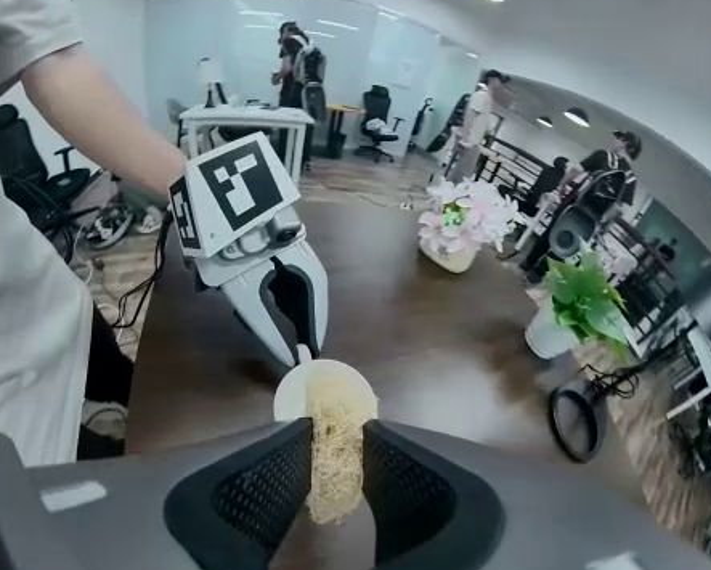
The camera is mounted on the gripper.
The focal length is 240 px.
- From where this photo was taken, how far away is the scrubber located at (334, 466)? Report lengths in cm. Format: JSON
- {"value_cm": 9}
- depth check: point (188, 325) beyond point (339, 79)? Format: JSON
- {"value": false}
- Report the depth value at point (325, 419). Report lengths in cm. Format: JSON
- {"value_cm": 10}
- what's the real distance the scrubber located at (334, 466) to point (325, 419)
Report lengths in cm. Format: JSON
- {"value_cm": 2}
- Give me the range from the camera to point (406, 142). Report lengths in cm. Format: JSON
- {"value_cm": 410}
